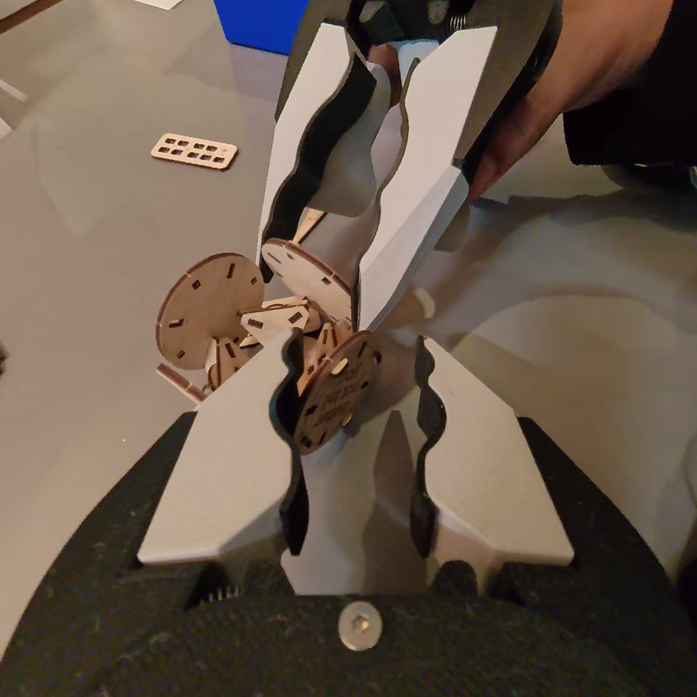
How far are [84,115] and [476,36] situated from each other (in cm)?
29.7

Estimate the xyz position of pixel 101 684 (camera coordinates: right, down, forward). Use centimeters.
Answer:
(-3.0, 4.1, 4.4)

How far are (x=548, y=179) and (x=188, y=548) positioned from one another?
11.59 inches

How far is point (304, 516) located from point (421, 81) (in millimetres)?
136

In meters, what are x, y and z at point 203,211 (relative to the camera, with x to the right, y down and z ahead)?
(-0.090, -0.083, 0.243)

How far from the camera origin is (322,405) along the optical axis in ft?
0.425

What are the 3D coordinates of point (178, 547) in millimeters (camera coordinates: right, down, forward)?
(-29, 34, 63)

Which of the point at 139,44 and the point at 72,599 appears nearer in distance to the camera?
the point at 72,599

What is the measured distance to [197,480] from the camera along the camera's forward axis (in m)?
0.075

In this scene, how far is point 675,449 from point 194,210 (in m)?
0.293

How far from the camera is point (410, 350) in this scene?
0.628ft

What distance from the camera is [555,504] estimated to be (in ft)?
0.220

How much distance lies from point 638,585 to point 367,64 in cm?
18.8

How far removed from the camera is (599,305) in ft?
0.668

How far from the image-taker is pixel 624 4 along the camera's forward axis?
0.480ft

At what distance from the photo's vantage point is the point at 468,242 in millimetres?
228

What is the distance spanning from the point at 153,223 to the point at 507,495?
0.810ft

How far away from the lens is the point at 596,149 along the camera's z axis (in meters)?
0.204

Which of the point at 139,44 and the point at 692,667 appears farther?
the point at 139,44

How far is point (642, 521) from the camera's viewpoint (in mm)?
148
